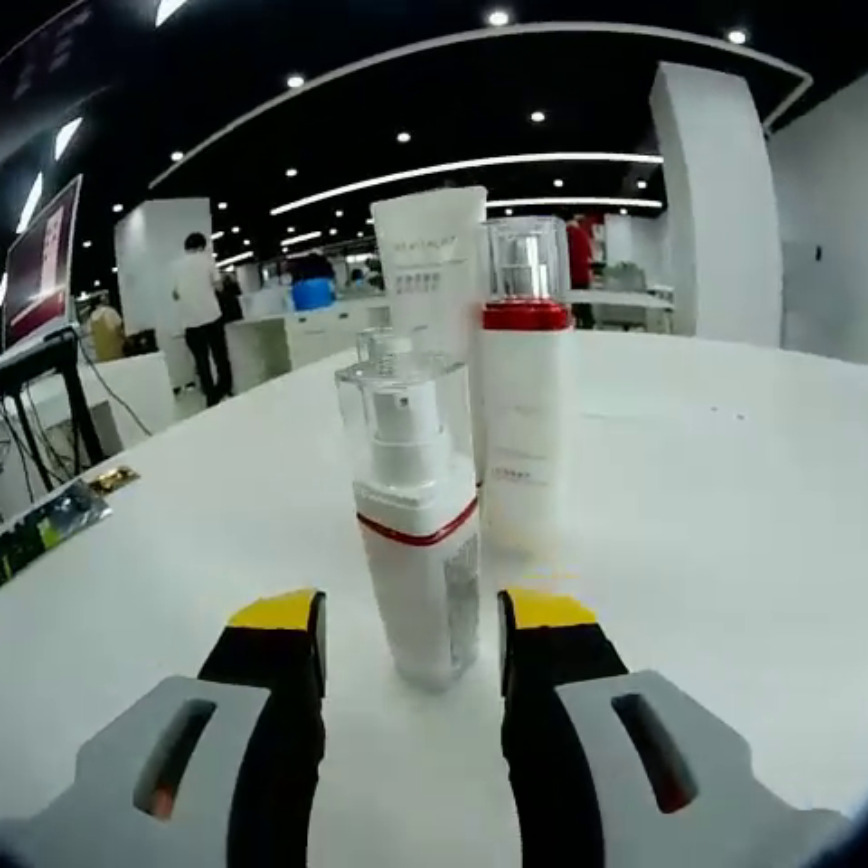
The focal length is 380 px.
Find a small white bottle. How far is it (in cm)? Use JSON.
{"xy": [400, 398], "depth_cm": 8.1}
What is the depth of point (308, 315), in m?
2.82
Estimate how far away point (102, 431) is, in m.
1.54
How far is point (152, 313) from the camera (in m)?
3.70
